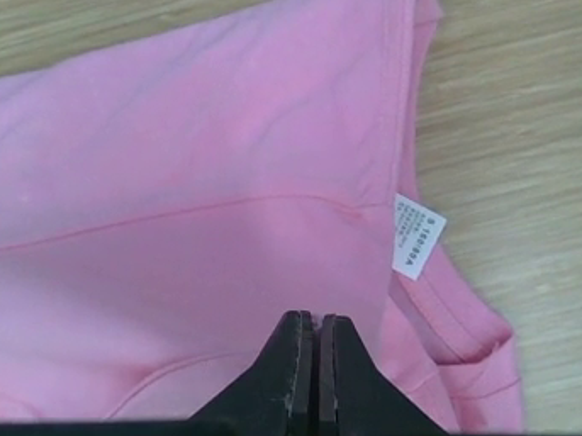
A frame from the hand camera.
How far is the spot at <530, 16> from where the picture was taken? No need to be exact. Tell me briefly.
The scene depth at the spot at <530, 16> is 29 cm.
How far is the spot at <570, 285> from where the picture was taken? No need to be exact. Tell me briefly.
The scene depth at the spot at <570, 285> is 28 cm.
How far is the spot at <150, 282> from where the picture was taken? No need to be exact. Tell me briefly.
The scene depth at the spot at <150, 282> is 30 cm.
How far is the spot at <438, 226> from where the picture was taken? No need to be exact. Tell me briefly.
The scene depth at the spot at <438, 226> is 29 cm.
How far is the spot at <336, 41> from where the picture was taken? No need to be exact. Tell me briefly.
The scene depth at the spot at <336, 41> is 29 cm.
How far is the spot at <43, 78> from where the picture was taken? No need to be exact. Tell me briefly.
The scene depth at the spot at <43, 78> is 31 cm.
